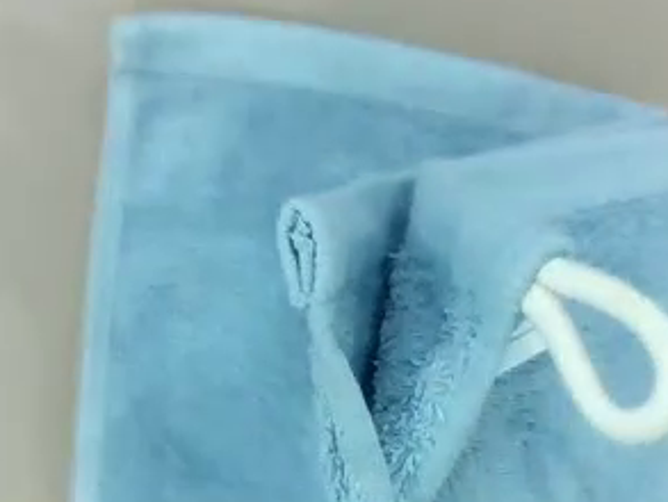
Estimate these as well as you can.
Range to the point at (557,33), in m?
0.251
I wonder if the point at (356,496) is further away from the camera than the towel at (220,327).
no
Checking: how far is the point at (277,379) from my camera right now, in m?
0.259
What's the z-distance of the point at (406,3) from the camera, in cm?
25.1
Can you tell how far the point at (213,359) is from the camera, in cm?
26.0
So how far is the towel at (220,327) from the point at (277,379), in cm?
2.5
